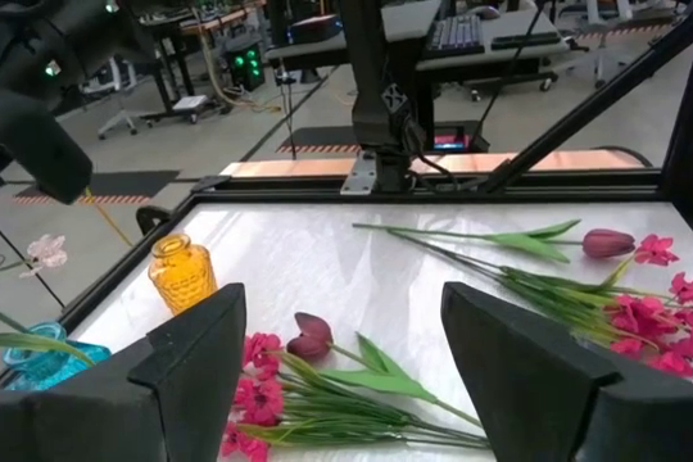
- After a left-right flip of the image, is the turquoise vase located at [46, 367] to the right or left of the yellow vase located at [180, 271]?
= right
- Nudging the yellow vase located at [180, 271] sideways with fingers on its right side in the camera's view: away from the gripper or toward the gripper?
= away from the gripper
